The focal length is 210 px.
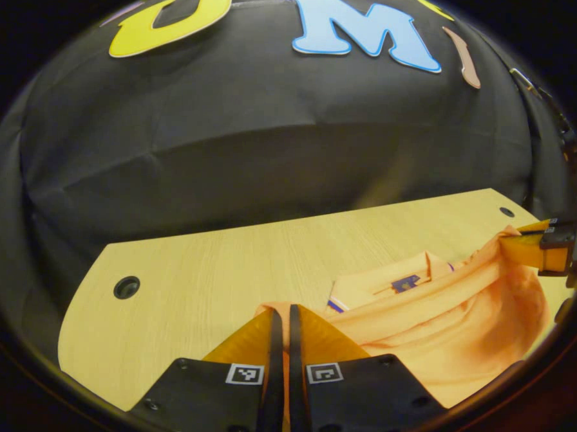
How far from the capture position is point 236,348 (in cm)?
8.3

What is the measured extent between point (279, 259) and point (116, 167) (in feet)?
1.219

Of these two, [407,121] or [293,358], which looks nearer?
[293,358]

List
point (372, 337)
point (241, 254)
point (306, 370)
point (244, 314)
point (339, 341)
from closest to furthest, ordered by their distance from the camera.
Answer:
point (306, 370) → point (339, 341) → point (372, 337) → point (244, 314) → point (241, 254)

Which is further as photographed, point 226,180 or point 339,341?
point 226,180

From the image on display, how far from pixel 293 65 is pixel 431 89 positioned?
0.319 m

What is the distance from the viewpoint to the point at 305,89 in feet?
0.895

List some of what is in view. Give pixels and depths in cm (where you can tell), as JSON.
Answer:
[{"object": "black cloth wall", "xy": [259, 143], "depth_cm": 31.1}, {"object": "wooden table", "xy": [207, 271], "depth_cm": 26.6}, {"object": "orange polo shirt", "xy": [452, 316]}]

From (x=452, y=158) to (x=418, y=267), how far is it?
0.376 metres

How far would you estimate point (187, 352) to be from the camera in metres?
0.151

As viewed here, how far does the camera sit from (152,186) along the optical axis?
1.055 feet

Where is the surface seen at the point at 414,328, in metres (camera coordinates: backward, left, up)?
(-0.152, -0.131, -0.130)

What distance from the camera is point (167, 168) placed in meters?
0.310

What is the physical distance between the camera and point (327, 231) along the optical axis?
0.333 metres

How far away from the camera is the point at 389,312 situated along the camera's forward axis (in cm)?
17.0

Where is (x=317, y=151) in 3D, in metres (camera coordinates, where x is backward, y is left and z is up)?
(-0.331, -0.050, 0.124)

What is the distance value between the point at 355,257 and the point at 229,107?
12.70 inches

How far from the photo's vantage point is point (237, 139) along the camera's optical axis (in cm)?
30.4
